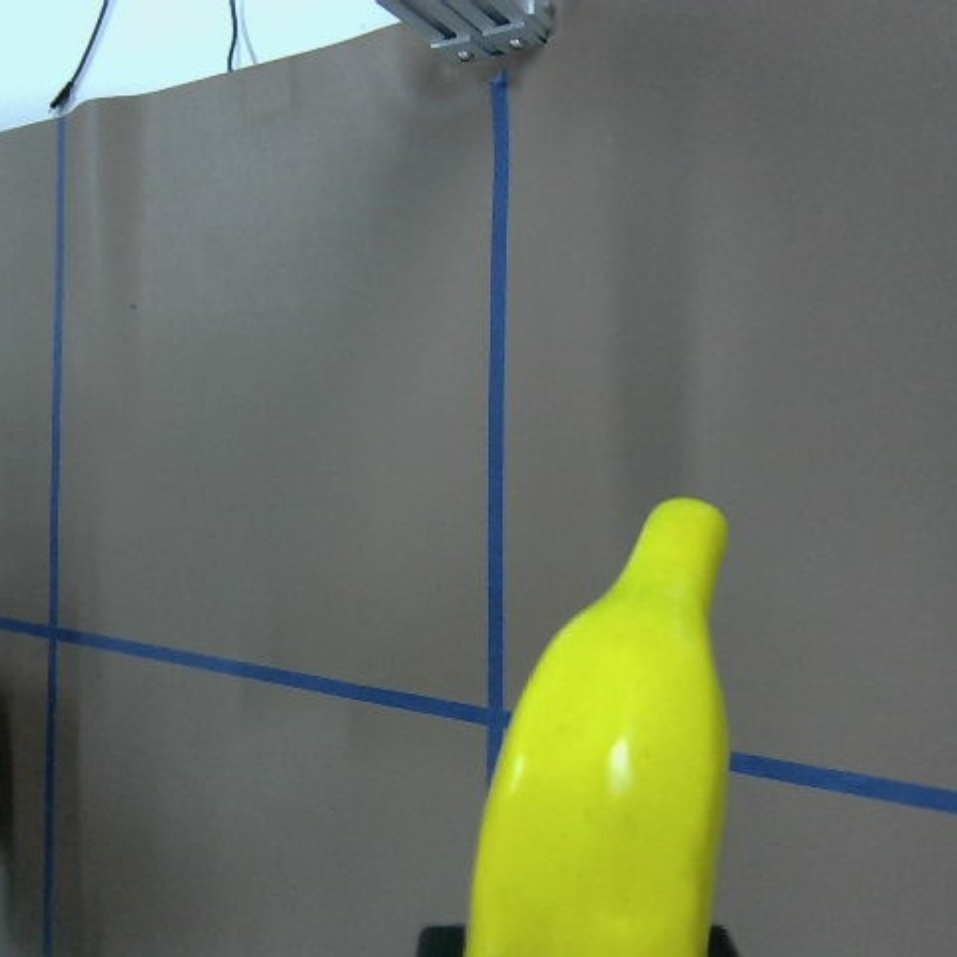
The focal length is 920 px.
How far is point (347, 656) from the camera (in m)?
0.591
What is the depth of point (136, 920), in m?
0.685
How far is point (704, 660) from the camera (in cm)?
12.9
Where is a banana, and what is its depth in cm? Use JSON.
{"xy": [601, 832], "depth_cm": 10.5}
